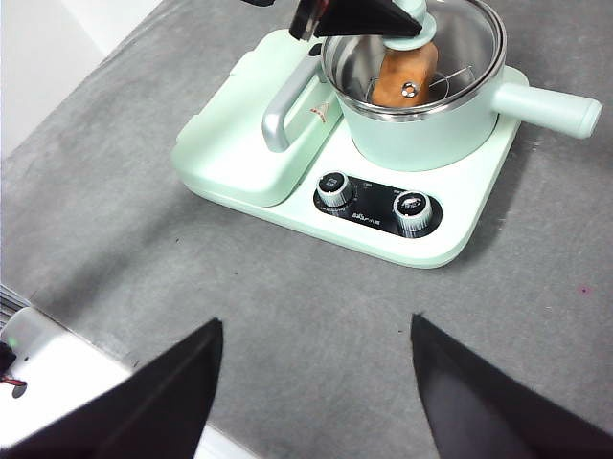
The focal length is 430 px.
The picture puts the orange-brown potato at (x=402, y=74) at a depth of 39.8 centimeters.
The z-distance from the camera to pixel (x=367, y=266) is 45.0 centimeters.
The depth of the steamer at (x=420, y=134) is 38.6 centimeters.
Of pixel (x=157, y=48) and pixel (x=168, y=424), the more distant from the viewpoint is pixel (x=157, y=48).
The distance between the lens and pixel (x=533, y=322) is 37.3 centimeters.
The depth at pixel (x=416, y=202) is 39.1 centimeters.
